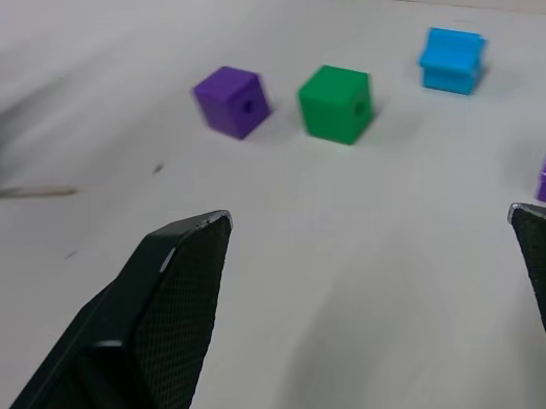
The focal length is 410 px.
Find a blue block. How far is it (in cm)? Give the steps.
Position in the image: (451, 61)
Edges: (446, 90), (456, 31)
Span in pixels = sqrt((456 - 446)^2 + (90 - 31)^2) = 60 px
Actual span ≈ 3.1 cm
Depth = focal length * actual span / span in pixels = 410 * 3.1 / 60 = 21.2 cm
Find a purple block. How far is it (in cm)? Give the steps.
Position in the image: (231, 95)
Edges: (219, 69), (248, 133)
Span in pixels = sqrt((248 - 219)^2 + (133 - 69)^2) = 70 px
Actual span ≈ 3.8 cm
Depth = focal length * actual span / span in pixels = 410 * 3.8 / 70 = 22.3 cm
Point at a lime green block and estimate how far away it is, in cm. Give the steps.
Position in the image: (335, 99)
Edges: (329, 139), (342, 69)
Span in pixels = sqrt((342 - 329)^2 + (139 - 69)^2) = 71 px
Actual span ≈ 3.5 cm
Depth = focal length * actual span / span in pixels = 410 * 3.5 / 71 = 20.2 cm
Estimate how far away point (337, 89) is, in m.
0.20
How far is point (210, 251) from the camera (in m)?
0.09
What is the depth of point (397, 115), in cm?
22.3
